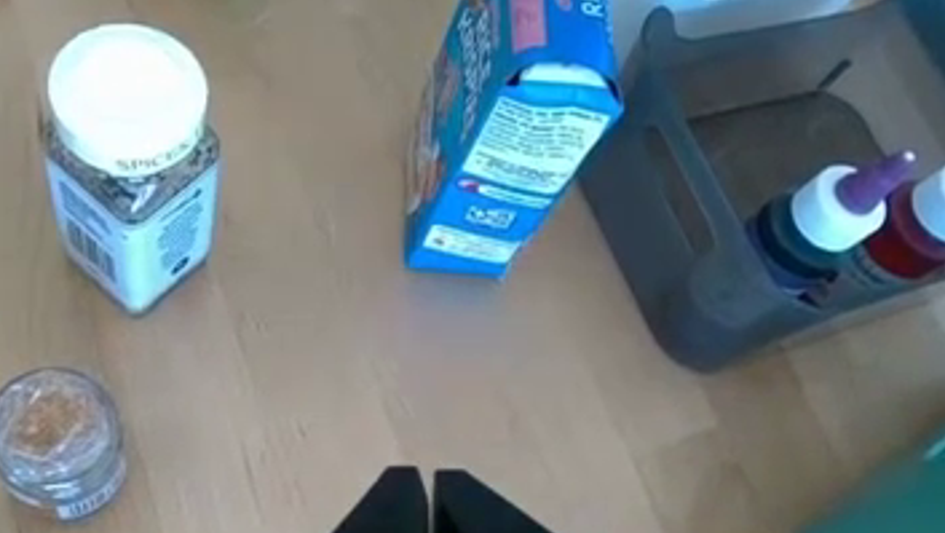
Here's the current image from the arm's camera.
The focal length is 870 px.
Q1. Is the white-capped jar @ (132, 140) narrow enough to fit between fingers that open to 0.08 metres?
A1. yes

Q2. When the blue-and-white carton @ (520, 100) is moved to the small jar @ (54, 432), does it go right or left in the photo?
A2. left

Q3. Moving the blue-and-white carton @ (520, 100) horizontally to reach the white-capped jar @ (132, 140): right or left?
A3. left

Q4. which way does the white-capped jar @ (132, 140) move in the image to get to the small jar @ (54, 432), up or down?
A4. down

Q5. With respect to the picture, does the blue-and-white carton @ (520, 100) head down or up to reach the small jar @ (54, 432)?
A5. down

